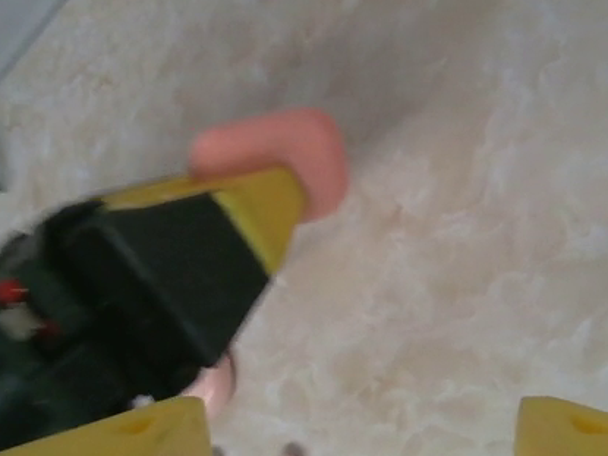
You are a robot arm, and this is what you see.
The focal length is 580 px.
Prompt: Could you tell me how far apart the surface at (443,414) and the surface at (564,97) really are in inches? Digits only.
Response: 6.0

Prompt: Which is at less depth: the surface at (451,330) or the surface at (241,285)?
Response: surface at (241,285)

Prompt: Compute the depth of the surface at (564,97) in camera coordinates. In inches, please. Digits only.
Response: 9.4

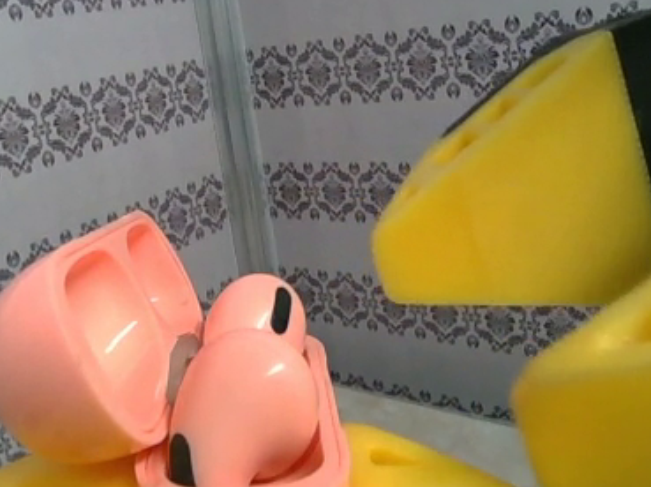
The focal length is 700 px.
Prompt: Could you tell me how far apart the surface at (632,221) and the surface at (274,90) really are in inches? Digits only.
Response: 26.6

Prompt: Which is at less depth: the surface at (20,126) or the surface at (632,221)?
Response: surface at (632,221)

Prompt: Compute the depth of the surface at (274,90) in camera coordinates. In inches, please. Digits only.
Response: 30.9

